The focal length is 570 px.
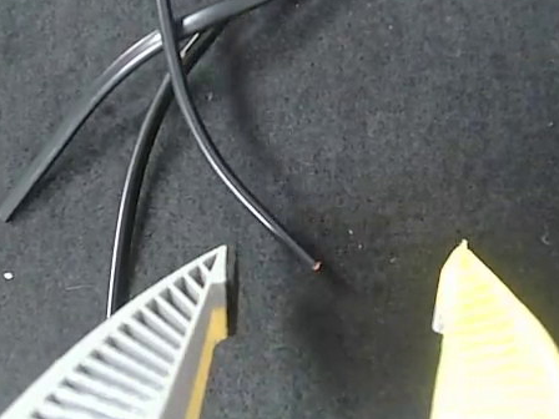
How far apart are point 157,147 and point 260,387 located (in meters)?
0.07

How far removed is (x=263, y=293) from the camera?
0.14 meters

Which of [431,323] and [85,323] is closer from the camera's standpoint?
[431,323]

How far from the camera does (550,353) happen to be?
0.09 meters

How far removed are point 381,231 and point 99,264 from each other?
7.6 centimetres

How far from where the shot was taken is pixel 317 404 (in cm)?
13.5

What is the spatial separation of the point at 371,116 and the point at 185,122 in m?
0.05

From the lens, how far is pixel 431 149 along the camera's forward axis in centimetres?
13.4

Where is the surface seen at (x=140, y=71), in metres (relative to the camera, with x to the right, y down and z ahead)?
(-0.039, -0.039, 0.157)

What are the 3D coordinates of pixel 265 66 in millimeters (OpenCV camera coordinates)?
(-4, -38, 148)

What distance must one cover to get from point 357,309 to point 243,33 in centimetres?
7.8

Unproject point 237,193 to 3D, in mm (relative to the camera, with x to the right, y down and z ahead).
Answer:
(-10, -4, 141)

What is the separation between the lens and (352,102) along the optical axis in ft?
0.46

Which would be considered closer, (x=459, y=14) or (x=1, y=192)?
(x=459, y=14)

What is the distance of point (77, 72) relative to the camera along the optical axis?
0.16 metres

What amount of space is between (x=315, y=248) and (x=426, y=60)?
5.3cm

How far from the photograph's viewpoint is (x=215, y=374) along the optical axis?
0.14m

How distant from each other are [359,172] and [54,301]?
3.55 inches

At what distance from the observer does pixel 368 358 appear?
133mm

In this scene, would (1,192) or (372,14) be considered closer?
(372,14)

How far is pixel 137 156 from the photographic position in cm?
14.9
